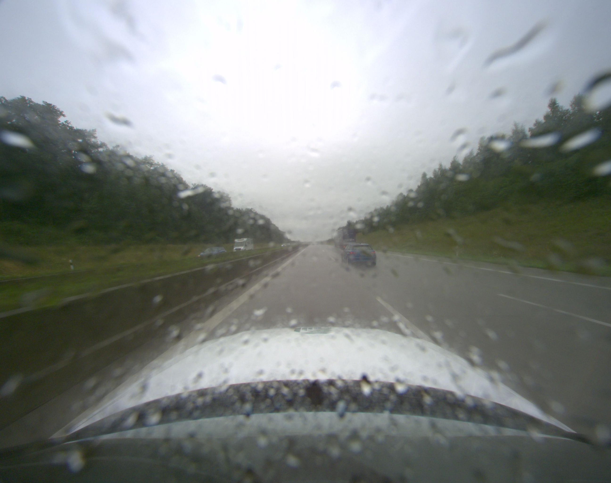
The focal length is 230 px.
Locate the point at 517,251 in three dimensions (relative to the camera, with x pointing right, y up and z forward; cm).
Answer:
(1590, -82, 1751)

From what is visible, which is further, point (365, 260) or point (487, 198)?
point (487, 198)

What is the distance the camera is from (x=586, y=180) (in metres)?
20.0

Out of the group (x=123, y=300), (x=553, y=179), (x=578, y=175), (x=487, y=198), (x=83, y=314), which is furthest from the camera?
(x=487, y=198)

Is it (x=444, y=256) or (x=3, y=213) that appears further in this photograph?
(x=3, y=213)

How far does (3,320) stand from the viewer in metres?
2.12

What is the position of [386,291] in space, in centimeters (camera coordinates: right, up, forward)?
(229, -153, 687)

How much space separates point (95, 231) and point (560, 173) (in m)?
68.0

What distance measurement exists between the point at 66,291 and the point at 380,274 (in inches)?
448

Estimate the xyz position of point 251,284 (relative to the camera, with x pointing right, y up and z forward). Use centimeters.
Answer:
(-213, -160, 835)

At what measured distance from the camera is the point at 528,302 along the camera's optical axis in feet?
18.2

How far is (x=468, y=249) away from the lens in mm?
23748

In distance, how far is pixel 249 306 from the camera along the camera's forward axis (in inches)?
228

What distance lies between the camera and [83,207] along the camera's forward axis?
133 feet

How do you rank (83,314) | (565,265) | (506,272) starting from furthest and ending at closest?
(565,265) > (506,272) > (83,314)

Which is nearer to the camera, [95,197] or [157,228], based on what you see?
[95,197]

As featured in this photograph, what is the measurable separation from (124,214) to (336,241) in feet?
139

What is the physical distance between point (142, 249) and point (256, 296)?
4094 centimetres

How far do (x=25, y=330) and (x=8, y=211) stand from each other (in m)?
70.4

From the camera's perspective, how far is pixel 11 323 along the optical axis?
2116mm

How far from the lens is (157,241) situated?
55170 millimetres

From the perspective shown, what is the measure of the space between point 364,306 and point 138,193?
5975 centimetres

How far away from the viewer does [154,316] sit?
12.6 ft
